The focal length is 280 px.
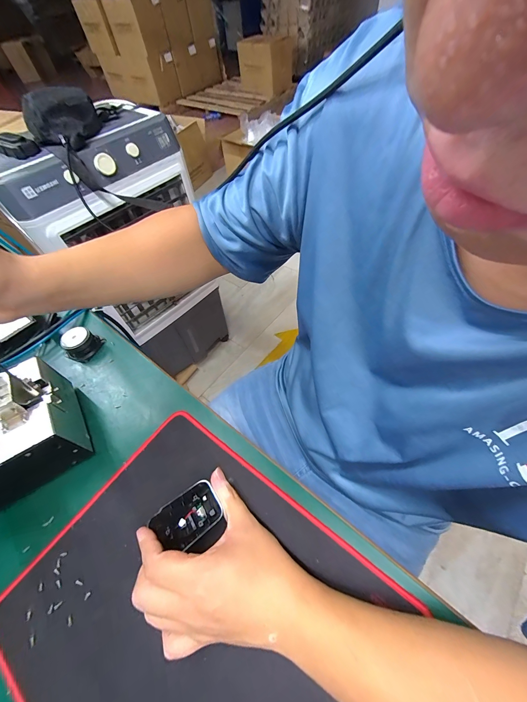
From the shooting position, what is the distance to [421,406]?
0.826 feet

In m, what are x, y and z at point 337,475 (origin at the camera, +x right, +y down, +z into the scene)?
(0.106, 0.180, 0.397)

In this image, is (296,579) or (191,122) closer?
(296,579)

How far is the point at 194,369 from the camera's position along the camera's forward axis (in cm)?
123.6

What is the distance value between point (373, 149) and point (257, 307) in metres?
1.201

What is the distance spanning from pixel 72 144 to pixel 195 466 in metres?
0.683

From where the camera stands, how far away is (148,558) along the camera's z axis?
23.5 centimetres

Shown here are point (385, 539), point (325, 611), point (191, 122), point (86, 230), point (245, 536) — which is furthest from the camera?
point (191, 122)

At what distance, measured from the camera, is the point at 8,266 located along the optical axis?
0.709 ft

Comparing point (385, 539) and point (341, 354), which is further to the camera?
point (385, 539)

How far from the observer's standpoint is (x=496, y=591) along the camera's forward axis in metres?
0.756

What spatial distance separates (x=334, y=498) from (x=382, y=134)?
45.4 centimetres

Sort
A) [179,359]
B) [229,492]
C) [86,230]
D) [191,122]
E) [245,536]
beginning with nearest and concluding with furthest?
[245,536] → [229,492] → [86,230] → [179,359] → [191,122]

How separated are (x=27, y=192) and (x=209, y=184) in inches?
80.56

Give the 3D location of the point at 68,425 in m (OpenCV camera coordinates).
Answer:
(-0.250, 0.096, 0.353)

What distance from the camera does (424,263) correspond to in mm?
209

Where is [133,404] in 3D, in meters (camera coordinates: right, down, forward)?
(-0.186, 0.077, 0.395)

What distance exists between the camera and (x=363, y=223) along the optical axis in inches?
9.52

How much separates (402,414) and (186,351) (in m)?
0.976

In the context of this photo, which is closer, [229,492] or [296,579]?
[296,579]

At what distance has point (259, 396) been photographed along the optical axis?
54.2 cm

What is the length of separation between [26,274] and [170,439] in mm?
236

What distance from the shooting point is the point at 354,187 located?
0.771 feet
